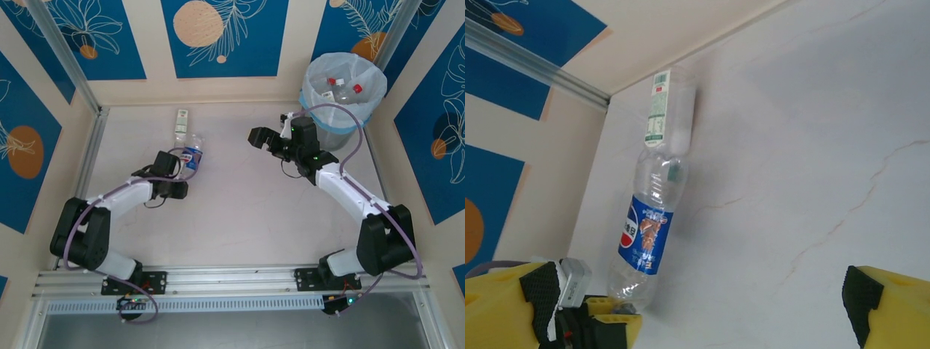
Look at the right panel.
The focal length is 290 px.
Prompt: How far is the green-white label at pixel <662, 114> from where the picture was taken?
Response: The camera is separated from the green-white label at pixel <662, 114> by 0.428 meters.

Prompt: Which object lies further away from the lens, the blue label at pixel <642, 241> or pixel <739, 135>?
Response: Depth comparison of the blue label at pixel <642, 241> and pixel <739, 135>: the farther is pixel <739, 135>.

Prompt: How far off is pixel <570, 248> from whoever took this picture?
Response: The camera sees pixel <570, 248> at a depth of 0.671 meters.

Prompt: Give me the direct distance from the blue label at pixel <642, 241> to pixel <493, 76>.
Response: The estimated distance from pixel <493, 76> to the blue label at pixel <642, 241> is 0.596 meters.

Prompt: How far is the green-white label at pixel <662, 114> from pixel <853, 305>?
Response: A string stretched from the green-white label at pixel <662, 114> to pixel <853, 305> would measure 0.375 meters.

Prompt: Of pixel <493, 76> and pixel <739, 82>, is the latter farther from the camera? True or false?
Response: false

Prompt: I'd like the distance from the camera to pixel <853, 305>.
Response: The z-distance from the camera to pixel <853, 305> is 0.090 meters.

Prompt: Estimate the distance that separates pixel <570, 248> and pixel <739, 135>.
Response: Measured in 3D, the distance from pixel <570, 248> to pixel <739, 135> is 0.495 meters.

